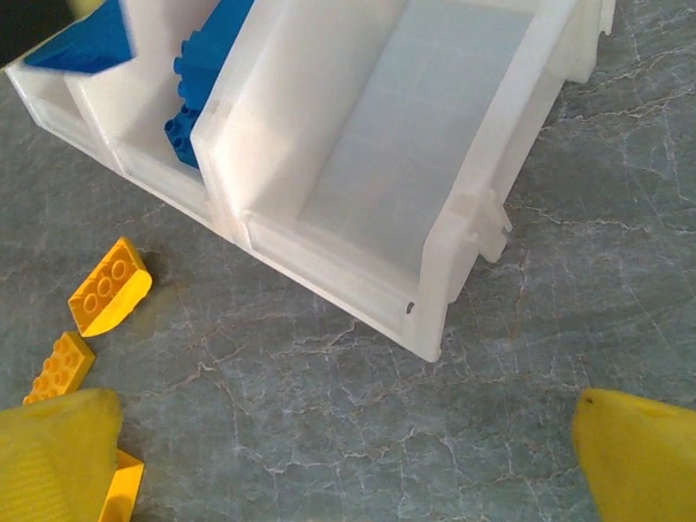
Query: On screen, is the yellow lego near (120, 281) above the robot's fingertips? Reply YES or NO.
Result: YES
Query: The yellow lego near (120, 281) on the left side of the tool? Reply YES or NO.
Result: YES
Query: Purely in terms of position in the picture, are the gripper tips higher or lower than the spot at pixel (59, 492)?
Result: higher
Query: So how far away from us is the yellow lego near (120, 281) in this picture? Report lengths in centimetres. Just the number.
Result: 29.1
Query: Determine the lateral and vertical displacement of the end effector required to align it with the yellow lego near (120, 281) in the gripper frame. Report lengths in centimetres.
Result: 14.7 to the left, 7.7 down
